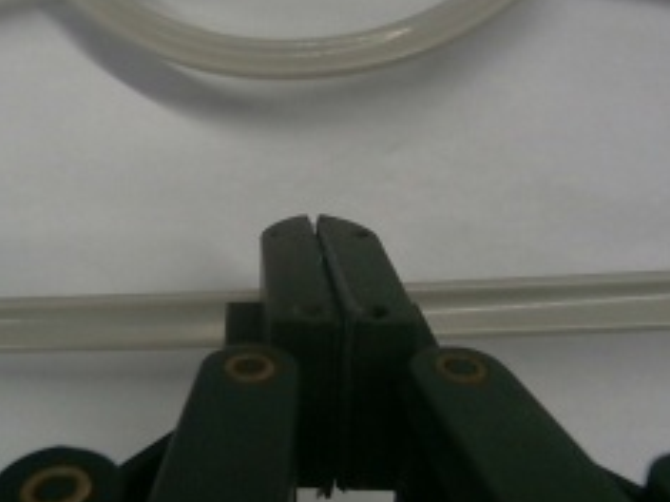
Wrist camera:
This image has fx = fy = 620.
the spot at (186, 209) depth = 144 millimeters
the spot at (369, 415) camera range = 77 millimeters
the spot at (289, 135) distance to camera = 149 millimeters
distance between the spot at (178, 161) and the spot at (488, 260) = 76 millimeters
